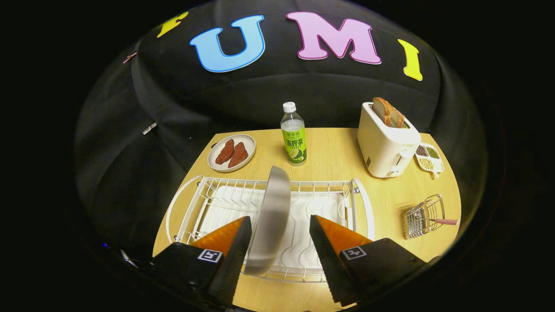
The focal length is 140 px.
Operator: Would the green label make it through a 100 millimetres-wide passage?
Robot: yes
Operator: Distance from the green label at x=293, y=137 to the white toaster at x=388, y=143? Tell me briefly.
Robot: It's about 233 millimetres.
